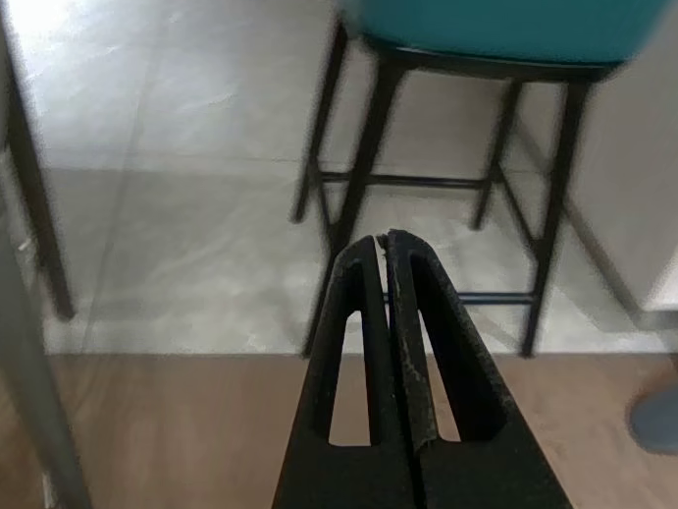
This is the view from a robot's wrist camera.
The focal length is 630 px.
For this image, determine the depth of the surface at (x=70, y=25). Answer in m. It's about 1.906m away.
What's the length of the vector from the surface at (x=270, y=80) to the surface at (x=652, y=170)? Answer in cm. I get 107.7cm.
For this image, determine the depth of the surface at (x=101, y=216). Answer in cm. I'd say 127.3cm.
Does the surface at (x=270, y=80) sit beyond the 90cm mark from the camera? Yes.
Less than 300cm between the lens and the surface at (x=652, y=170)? Yes.
